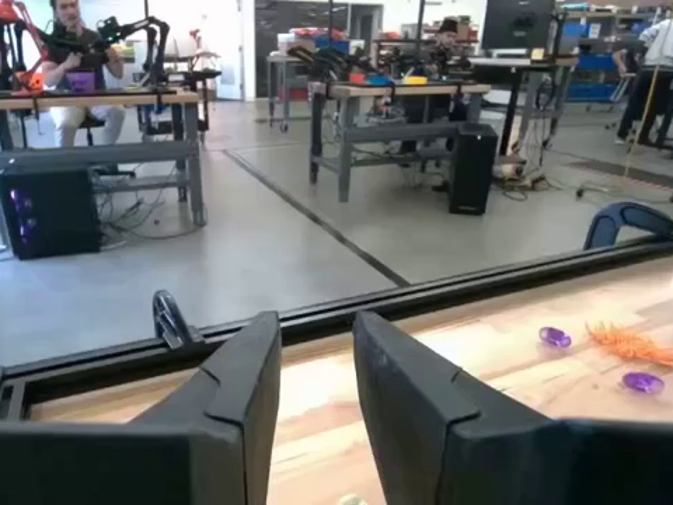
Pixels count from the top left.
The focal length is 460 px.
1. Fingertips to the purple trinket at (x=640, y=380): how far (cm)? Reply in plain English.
I'd put it at 34.9 cm.
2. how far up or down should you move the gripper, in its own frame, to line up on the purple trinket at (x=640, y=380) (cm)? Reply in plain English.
Move 14.6 cm down.
